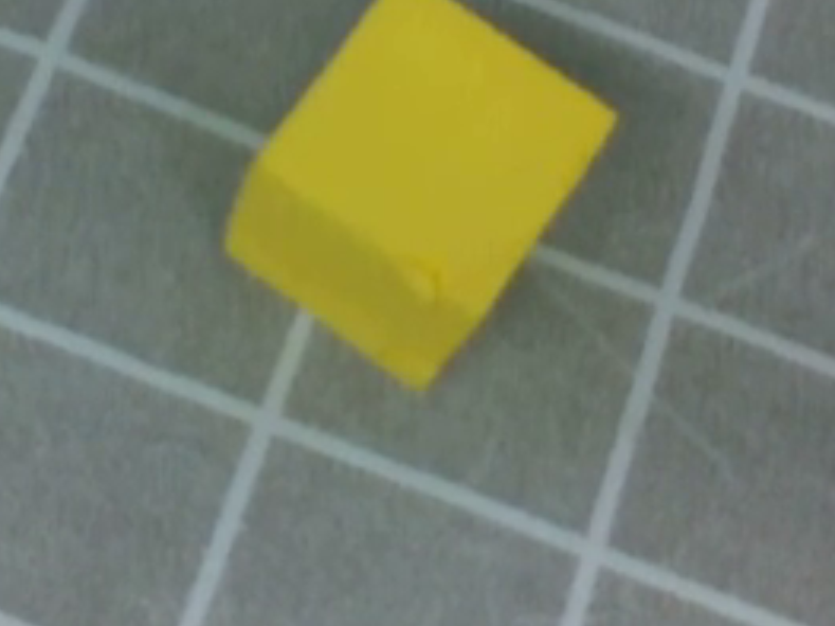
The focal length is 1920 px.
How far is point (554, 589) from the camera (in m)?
0.256
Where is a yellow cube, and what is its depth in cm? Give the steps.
Position in the image: (433, 154)
Edge pixels: (315, 316), (508, 40)
Apparent span = sqrt((508 - 315)**2 + (316 - 40)**2) = 337 px
Actual span ~ 4.5 cm
Depth = focal length * actual span / apparent span = 1920 * 4.5 / 337 = 25.6 cm
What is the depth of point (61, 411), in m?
0.255
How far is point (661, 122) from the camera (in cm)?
28.2
